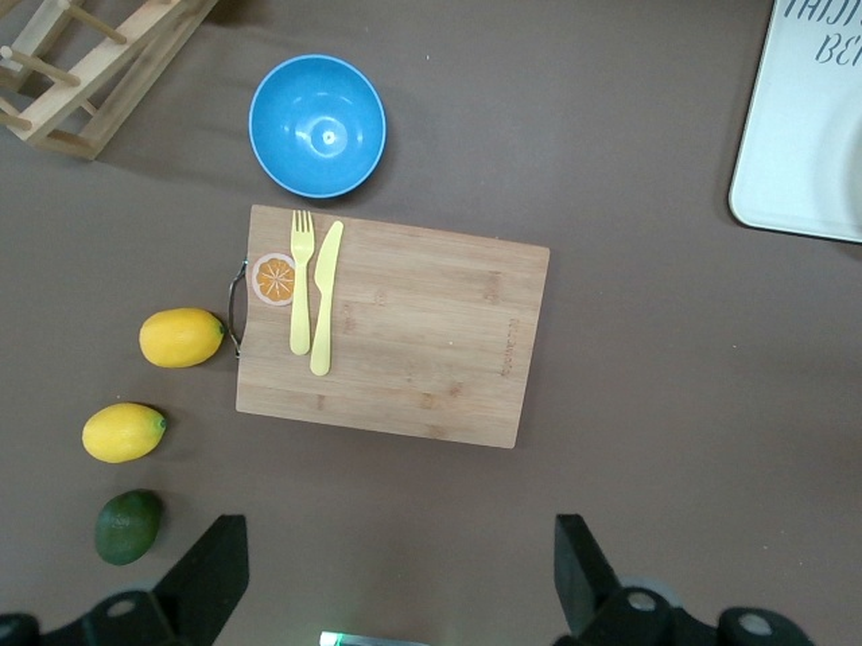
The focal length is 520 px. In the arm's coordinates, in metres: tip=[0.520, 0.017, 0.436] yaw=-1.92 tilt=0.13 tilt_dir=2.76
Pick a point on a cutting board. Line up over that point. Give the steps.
Cutting board: pixel (435, 308)
Spot straight below the gripper: (427, 302)
Error right in the picture ≈ 0.009 m
Error up in the picture ≈ -0.007 m
Picture right, in the arm's axes = (cos(yaw), sin(yaw)) = (cos(-1.92), sin(-1.92)) = (-0.342, -0.940)
Picture up, in the arm's axes = (-sin(yaw), cos(yaw)) = (0.940, -0.342)
Move = error right × picture right + error up × picture up = 0.009 × (-0.342, -0.940) + (-0.007) × (0.940, -0.342) = (-0.010, -0.006) m
Target = tip + move = (0.520, 0.017) + (-0.010, -0.006) = (0.510, 0.011) m
Distance to move = √((-0.010)² + (-0.006)²) = 0.012 m
Lined up to begin with (within 0.02 m)? 0.012 < 0.02, so yes
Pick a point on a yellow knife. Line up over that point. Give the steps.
Yellow knife: pixel (325, 272)
Spot straight below the gripper: (427, 302)
Error right in the picture ≈ -0.111 m
Error up in the picture ≈ 0.037 m
Picture right, in the arm's axes = (cos(yaw), sin(yaw)) = (cos(-1.92), sin(-1.92)) = (-0.342, -0.940)
Picture up, in the arm's axes = (-sin(yaw), cos(yaw)) = (0.940, -0.342)
Move = error right × picture right + error up × picture up = -0.111 × (-0.342, -0.940) + 0.037 × (0.940, -0.342) = (0.073, 0.092) m
Target = tip + move = (0.520, 0.017) + (0.073, 0.092) = (0.593, 0.109) m
Distance to move = √(0.073² + 0.092²) = 0.117 m
Lined up to begin with (within 0.02 m)? 0.117 ≥ 0.02, so no
